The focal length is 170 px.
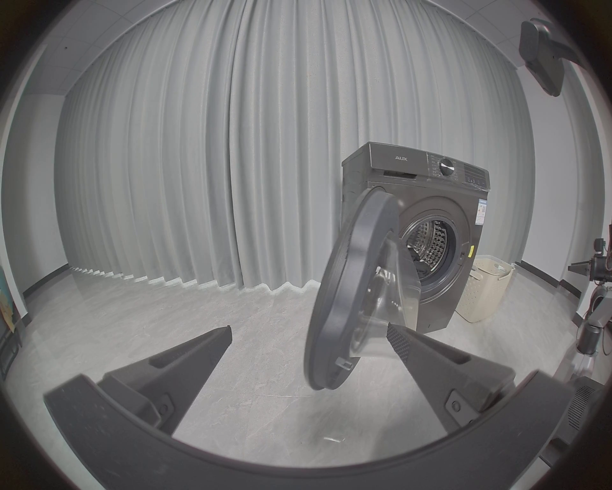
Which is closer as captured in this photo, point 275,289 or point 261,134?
point 261,134

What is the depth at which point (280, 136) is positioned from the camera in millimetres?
873

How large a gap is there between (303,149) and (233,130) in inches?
16.99

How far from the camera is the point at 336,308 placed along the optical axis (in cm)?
19.1

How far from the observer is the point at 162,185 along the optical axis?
0.89 metres

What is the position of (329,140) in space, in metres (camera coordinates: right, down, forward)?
(0.142, -0.607, 0.869)

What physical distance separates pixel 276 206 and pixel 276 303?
0.62m

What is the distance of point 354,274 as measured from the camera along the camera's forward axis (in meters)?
0.20

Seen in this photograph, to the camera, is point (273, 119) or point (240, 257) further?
point (240, 257)

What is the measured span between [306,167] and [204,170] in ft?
2.08

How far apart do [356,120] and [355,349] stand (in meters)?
1.11

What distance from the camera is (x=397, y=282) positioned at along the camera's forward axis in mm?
248

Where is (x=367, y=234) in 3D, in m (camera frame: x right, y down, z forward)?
(0.079, -0.013, 0.201)

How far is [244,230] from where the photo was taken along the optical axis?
3.372 ft

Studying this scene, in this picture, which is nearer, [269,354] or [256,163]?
[269,354]

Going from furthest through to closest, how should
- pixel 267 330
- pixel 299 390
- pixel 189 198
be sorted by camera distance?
pixel 189 198
pixel 267 330
pixel 299 390

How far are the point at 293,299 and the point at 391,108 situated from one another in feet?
4.55

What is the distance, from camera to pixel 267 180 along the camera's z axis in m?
0.94

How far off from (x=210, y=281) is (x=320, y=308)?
125.7cm

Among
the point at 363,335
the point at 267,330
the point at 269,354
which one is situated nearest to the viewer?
the point at 363,335

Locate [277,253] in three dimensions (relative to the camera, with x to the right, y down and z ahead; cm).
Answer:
(-18.5, 6.0, 111.4)

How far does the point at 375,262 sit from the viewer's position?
22.8 cm

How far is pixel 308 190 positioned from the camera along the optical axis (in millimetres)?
1002
